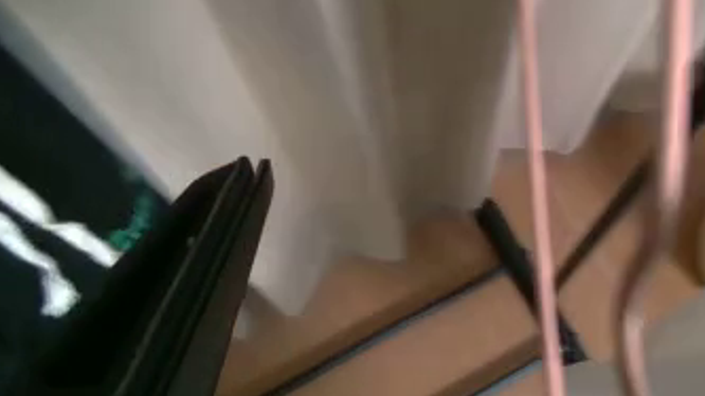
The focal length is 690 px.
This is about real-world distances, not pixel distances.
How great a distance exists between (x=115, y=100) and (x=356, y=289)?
76.6cm

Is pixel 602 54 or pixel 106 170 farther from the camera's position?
pixel 602 54

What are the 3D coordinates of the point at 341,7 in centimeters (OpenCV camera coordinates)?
(-0.6, -14.9, 55.0)

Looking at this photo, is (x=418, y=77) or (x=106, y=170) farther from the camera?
(x=418, y=77)

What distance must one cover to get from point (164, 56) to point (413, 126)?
48.1cm

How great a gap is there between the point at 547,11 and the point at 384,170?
28.9 cm

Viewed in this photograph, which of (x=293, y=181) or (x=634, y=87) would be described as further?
(x=634, y=87)

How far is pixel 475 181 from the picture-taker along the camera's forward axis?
1088 millimetres

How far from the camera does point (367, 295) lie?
1201 mm

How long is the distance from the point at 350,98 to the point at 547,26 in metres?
0.364

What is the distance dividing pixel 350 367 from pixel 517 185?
1.434ft

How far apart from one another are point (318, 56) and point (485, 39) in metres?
0.217

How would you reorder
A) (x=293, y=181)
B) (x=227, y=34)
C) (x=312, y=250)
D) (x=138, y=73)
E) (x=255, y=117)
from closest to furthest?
(x=138, y=73) < (x=227, y=34) < (x=255, y=117) < (x=293, y=181) < (x=312, y=250)

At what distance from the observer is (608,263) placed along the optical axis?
1.178 metres

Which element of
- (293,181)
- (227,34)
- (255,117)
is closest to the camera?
(227,34)

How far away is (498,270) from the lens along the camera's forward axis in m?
1.191

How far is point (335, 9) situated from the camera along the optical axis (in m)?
0.529

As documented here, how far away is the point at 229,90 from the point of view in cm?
63.8

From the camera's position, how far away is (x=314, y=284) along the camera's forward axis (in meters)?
1.189

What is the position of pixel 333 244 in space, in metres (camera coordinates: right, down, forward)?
(-0.028, 0.077, 1.180)

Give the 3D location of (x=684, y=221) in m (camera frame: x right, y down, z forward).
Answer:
(0.601, 0.041, 1.180)

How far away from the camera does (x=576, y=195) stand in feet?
4.038

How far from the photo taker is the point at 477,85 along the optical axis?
0.808m
